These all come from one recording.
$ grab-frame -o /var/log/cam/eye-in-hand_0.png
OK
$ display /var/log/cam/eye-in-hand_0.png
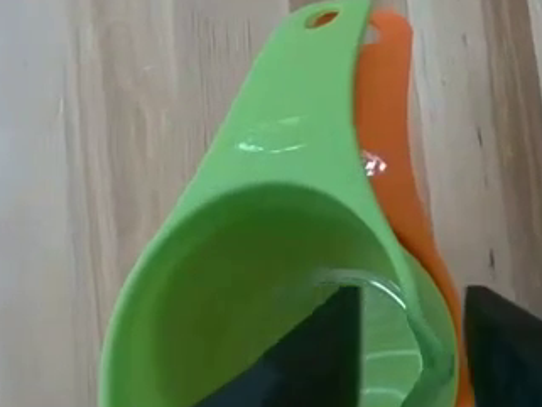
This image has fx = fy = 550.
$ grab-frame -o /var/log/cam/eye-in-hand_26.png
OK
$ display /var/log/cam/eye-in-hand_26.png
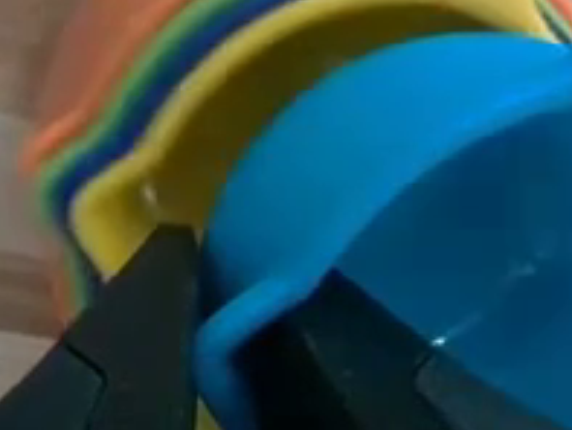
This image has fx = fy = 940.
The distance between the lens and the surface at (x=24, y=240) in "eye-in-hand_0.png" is 218mm.
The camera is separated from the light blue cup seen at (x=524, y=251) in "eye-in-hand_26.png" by 132mm.
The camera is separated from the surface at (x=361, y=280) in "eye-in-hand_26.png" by 128mm.
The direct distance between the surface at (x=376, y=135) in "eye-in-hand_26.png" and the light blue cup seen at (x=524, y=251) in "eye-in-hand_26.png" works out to 49mm.
